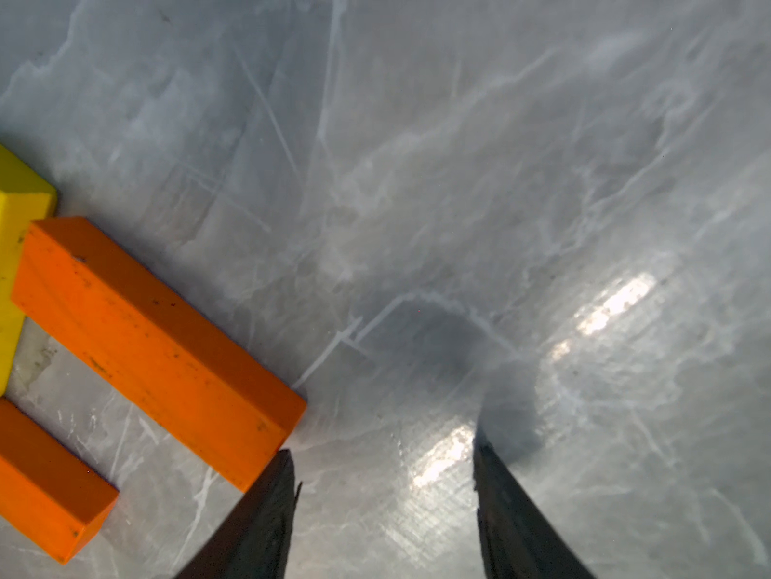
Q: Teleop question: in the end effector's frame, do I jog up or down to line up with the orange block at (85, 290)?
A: Up.
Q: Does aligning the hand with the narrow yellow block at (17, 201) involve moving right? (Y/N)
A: N.
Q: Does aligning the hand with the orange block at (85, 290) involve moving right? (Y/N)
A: N.
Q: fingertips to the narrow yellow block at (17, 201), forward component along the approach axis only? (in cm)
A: 2.7 centimetres.
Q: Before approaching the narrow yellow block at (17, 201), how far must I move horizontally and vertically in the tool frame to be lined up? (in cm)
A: 10.4 centimetres to the left; 6.6 centimetres up.
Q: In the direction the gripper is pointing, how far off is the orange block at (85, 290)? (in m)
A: 0.017 metres.
